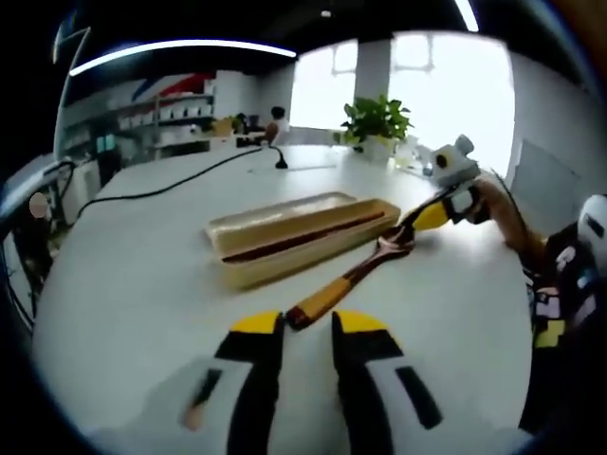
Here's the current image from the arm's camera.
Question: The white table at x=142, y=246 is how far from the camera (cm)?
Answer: 16.4cm

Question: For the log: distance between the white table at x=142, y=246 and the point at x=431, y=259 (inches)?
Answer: 13.1in

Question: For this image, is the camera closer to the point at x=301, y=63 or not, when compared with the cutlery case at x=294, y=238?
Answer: no

